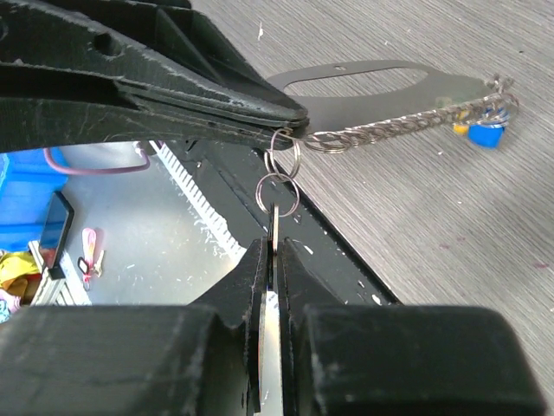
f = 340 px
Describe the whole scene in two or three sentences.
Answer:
Two dark gripper jaws at the bottom hold a thin item attached to small metal rings, beside a large black plastic clamp. A flat silver metal piece with an oval opening and a chain along its edge lies over a grey wood-grain surface, near a small blue and yellow object. On the left are a pale grey surface, a pair of scissors with pink handles and some blue and yellow items.
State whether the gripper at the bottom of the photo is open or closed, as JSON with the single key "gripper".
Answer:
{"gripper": "closed"}
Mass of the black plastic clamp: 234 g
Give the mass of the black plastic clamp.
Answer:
234 g
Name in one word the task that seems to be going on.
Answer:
Grasping
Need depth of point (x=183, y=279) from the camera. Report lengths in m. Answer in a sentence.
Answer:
From where the picture was taken, point (x=183, y=279) is about 0.505 m away.
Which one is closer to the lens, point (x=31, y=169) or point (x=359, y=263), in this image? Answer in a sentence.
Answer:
When point (x=31, y=169) and point (x=359, y=263) are compared by distance to the camera, the closer is point (x=359, y=263).
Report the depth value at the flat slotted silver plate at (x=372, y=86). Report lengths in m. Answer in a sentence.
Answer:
The flat slotted silver plate at (x=372, y=86) is at a depth of 0.350 m.
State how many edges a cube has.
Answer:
12 edges
